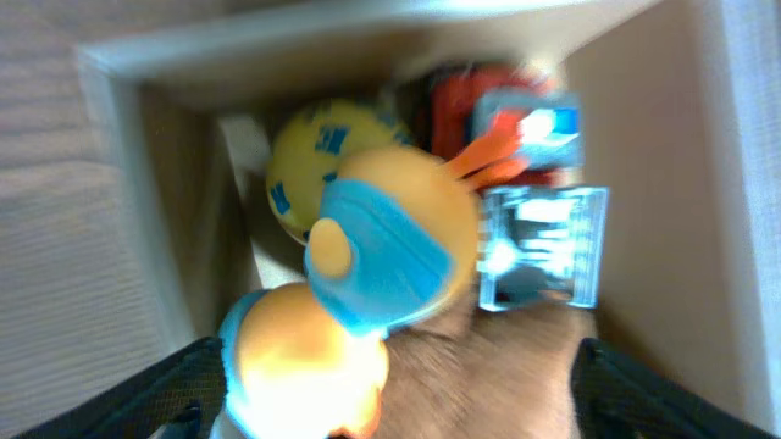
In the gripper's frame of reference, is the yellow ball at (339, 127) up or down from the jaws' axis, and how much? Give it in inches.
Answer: Up by 1.5 inches.
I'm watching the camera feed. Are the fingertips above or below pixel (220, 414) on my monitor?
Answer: Above.
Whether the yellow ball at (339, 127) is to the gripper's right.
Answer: Nope.
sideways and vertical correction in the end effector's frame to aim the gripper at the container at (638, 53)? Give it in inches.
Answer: Right by 3.8 inches, then up by 2.5 inches.
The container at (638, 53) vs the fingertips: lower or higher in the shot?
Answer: Higher.
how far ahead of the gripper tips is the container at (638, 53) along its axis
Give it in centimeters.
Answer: 9.7 centimeters.
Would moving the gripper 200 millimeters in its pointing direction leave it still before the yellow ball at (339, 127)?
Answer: Nope.
